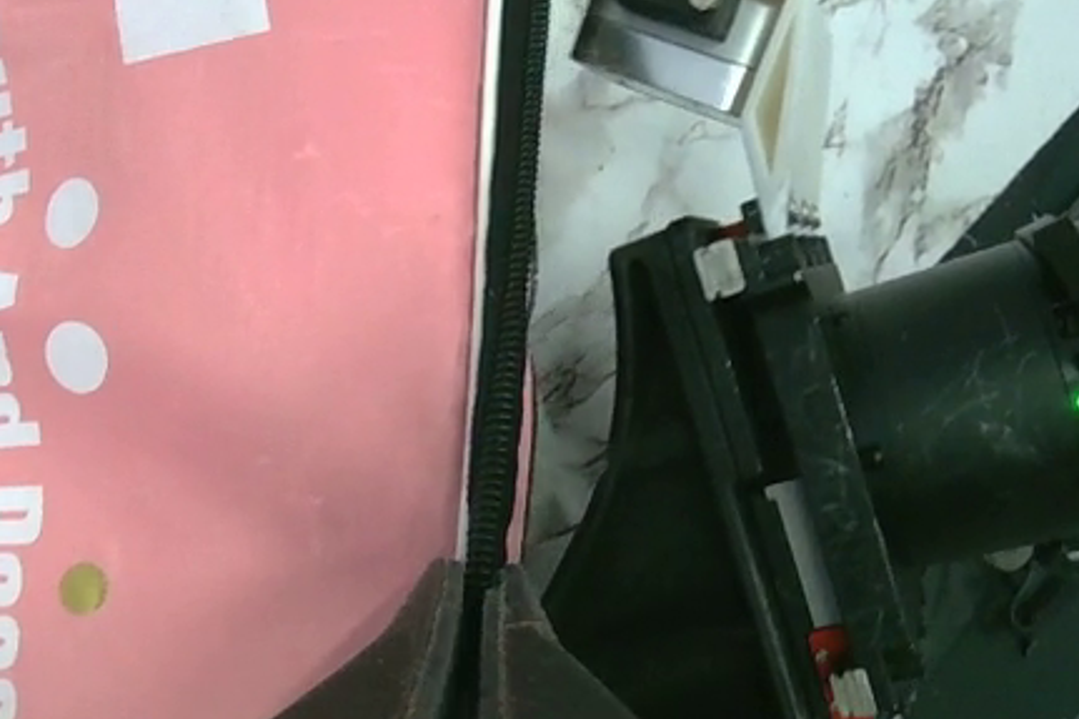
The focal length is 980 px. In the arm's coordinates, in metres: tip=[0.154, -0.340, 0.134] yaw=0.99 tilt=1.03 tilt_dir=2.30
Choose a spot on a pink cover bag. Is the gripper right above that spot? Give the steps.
Pink cover bag: at (103, 169)
Going straight down, the gripper lands at: (314, 577)
Error right in the image: about -0.055 m
Error up in the image: about 0.074 m
Image right, in the arm's axes = (cos(yaw), sin(yaw)) = (cos(0.99), sin(0.99)) = (0.549, 0.836)
Image up, in the arm's axes = (-sin(yaw), cos(yaw)) = (-0.836, 0.549)
Move = error right * image right + error up * image up = -0.055 * (0.549, 0.836) + 0.074 * (-0.836, 0.549) = (-0.092, -0.005) m
New position = tip + move = (0.154, -0.340) + (-0.092, -0.005) = (0.062, -0.345) m
Length of the move = sqrt((-0.092)^2 + (-0.005)^2) = 0.092 m
Lined up (within 0.02 m)? 0.092 >= 0.02, so no
